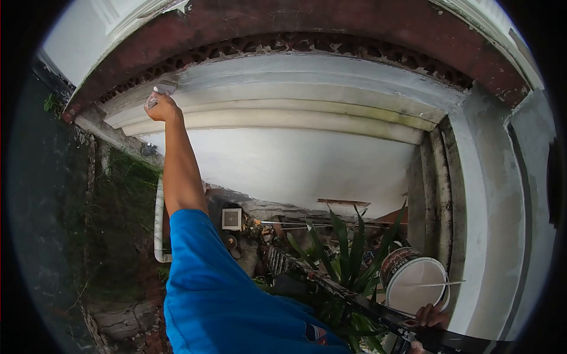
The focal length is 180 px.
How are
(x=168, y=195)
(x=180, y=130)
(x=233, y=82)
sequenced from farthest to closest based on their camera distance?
(x=233, y=82) → (x=180, y=130) → (x=168, y=195)

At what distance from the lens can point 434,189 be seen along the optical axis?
0.483 metres

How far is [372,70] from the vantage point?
37.7 cm

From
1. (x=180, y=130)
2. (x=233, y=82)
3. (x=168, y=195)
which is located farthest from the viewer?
(x=233, y=82)

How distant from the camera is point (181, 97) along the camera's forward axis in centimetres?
54.3

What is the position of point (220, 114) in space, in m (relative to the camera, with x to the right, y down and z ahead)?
(-0.256, -0.279, 0.666)

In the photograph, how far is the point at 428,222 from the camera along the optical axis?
1.616 ft

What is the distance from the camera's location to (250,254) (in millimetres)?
2776

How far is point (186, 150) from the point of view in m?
0.349

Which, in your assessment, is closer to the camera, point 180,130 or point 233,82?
point 180,130

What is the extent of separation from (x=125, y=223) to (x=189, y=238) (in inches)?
53.68

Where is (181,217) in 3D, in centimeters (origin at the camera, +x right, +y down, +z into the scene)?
(-17.0, 5.7, 26.3)

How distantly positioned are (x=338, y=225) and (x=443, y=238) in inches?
15.02

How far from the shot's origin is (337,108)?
520mm

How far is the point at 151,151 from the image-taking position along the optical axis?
1.039 meters

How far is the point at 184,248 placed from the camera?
0.214m

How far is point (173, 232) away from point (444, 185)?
2.261 ft

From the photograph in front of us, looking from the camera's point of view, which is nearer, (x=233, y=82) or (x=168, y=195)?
(x=168, y=195)

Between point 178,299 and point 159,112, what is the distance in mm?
409

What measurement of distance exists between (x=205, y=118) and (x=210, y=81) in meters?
0.249

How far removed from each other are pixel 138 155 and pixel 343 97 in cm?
134.6

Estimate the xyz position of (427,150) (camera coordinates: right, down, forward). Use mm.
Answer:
(558, -126, 534)
